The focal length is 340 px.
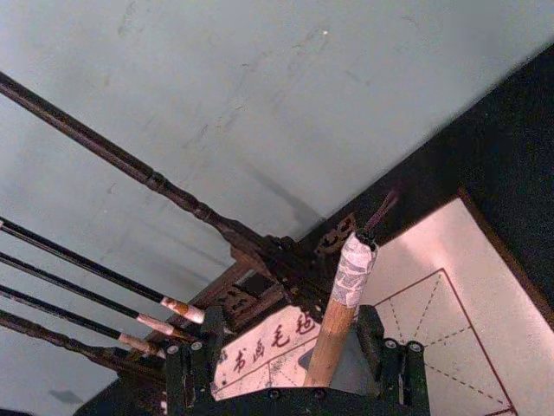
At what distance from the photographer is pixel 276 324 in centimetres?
38.2

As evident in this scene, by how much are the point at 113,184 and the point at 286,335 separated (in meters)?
0.260

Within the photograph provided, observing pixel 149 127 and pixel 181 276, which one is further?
pixel 181 276

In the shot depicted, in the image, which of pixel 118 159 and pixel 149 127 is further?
pixel 149 127

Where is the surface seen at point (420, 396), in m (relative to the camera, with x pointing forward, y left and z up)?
(0.118, -0.051, -0.066)

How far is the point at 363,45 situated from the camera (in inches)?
11.90

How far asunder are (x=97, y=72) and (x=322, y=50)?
207 mm

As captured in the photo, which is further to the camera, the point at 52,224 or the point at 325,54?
the point at 52,224

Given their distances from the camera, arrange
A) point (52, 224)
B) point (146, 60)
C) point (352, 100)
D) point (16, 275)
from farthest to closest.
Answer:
point (16, 275)
point (52, 224)
point (352, 100)
point (146, 60)

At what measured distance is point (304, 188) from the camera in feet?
1.320

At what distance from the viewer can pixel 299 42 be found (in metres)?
0.300

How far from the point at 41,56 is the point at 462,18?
37.2 centimetres

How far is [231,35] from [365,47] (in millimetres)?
119

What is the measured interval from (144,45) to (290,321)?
30.4 centimetres

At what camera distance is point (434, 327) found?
0.244 metres

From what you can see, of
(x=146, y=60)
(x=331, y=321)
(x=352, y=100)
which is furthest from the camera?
(x=352, y=100)

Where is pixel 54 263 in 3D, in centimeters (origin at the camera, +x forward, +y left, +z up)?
(47.7, 31.1, -7.7)

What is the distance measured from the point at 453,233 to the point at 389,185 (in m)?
0.109

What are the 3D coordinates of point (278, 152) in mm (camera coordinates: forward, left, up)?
(371, -3, 60)

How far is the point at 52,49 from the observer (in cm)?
29.8

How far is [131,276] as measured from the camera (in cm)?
49.8

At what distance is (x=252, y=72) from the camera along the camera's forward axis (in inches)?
12.43

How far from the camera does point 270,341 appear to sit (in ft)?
1.230
